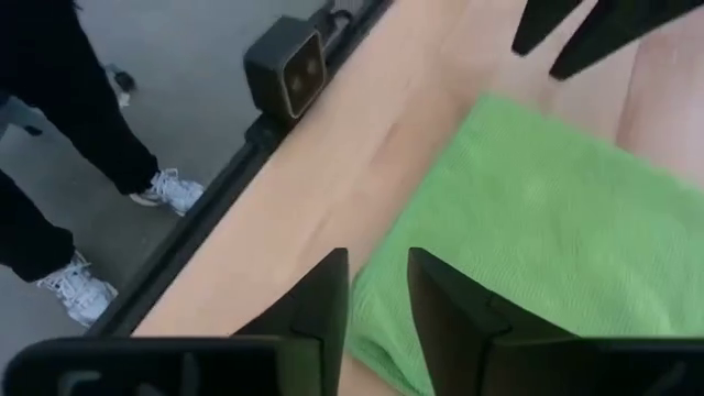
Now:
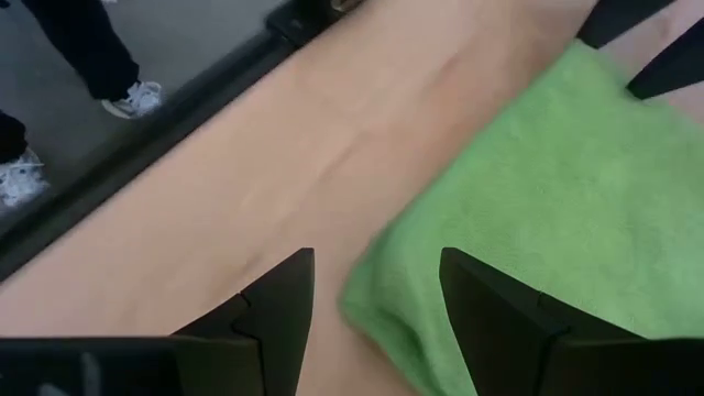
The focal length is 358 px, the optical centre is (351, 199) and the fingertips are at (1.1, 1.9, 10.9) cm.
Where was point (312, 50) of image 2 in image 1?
[282, 150]
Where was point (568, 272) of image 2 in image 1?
[506, 277]
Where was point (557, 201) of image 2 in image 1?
[489, 223]
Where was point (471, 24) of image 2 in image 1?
[403, 93]
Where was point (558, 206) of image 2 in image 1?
[490, 227]
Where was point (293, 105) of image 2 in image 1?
[277, 195]
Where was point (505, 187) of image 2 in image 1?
[448, 217]
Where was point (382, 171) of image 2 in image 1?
[351, 230]
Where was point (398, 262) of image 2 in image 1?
[367, 300]
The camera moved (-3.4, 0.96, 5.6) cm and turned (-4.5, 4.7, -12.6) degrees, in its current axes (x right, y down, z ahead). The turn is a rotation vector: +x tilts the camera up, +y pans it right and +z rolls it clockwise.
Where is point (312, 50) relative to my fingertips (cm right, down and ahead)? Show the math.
Match in image 1: (282, 150)
Lens distortion: small
Without the rotation = (282, 150) rotated by (4.5, -4.7, 12.6) degrees = (266, 102)
Disparity in y = 102 − 50 = 52 px
Pixels from centre = 102 − 199 = -97 px
Depth = (focal length × move down − pixels from centre × move ahead) / disparity = (358 × 0.96 − (-97) × 5.6) / 52 = (343.68 − (-543.2)) / 52 = 886.88 / 52 = 17.1 cm
Right of the camera = (x − centre x) × depth / focal length = (312 − 351) × 17.1 / 358 = -1.9 cm
Down from the camera = (y − centre y) × depth / focal length = (50 − 199) × 17.1 / 358 = -7.1 cm
From the fingertips = (right, down, depth) − fingertips = (-1.9, -7.1, 17.1) − (1.1, 1.9, 10.9) = (-3.0, -9.0, 6.2) cm
Between the fingers? no
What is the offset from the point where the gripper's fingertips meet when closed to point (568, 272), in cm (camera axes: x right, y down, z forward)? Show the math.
Match in image 1: (506, 277)
Lens distortion: small
Without the rotation = (506, 277) rotated by (4.5, -4.7, 12.6) degrees = (454, 274)
Disparity in x = 454 − 568 = -114 px
Pixels from centre = 454 − 351 = 103 px
Depth = (focal length × move right − pixels from centre × move ahead) / disparity = (358 × (-3.4) − 103 × 5.6) / (-114) = (-1217.2 − 576.8) / (-114) = -1794 / (-114) = 15.7 cm
Right of the camera = (x − centre x) × depth / focal length = (568 − 351) × 15.7 / 358 = 9.5 cm
Down from the camera = (y − centre y) × depth / focal length = (272 − 199) × 15.7 / 358 = 3.2 cm
From the fingertips = (right, down, depth) − fingertips = (9.5, 3.2, 15.7) − (1.1, 1.9, 10.9) = (8.4, 1.3, 4.8) cm
Between the fingers? no
